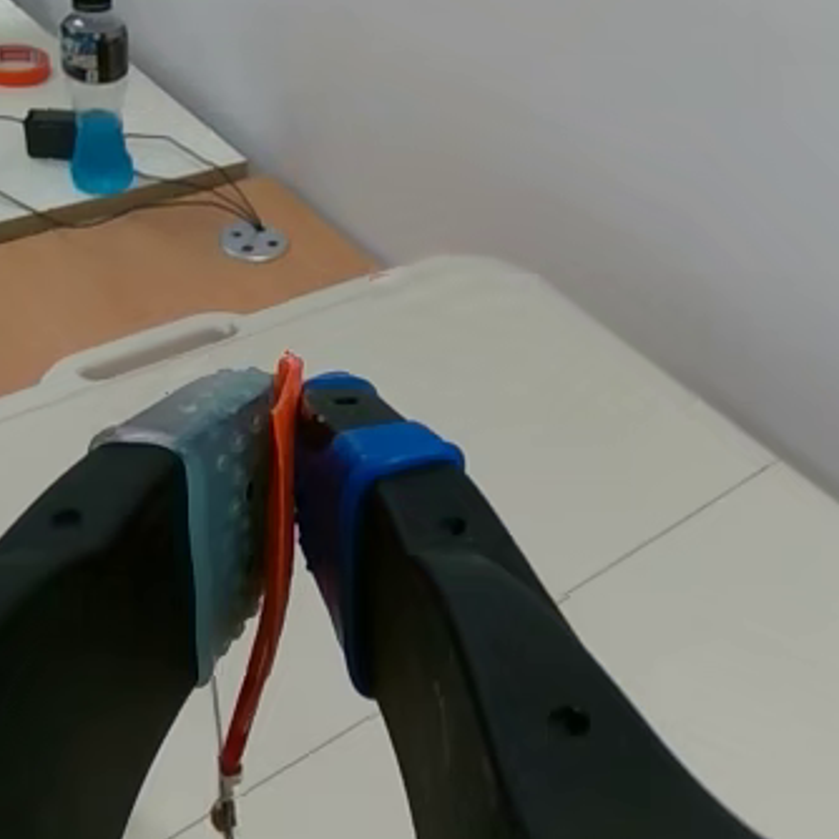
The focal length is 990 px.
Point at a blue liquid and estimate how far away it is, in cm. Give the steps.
Position in the image: (104, 169)
Edges: (102, 111), (102, 194)
Apparent size = 194 - 111 = 83 px
Actual size ≈ 9.0 cm
Distance from the camera = focal length * actual size / apparent size = 990 * 9.0 / 83 = 107.3 cm
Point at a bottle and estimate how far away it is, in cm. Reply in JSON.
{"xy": [94, 31], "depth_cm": 98.1}
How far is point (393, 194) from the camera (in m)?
1.013
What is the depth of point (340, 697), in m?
0.448
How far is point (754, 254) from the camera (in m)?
0.706
